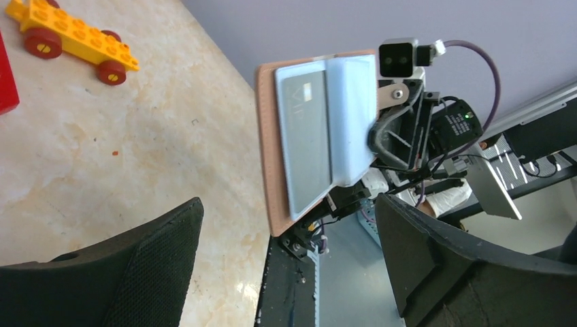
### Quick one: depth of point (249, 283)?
Roughly 37.6 centimeters

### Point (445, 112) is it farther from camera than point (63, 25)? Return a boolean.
True

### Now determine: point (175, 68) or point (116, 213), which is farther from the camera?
Point (175, 68)

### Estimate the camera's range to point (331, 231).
Roughly 66.9 centimeters

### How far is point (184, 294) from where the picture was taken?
Roughly 11.8 centimeters

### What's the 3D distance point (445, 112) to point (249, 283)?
Roughly 33.3 centimeters

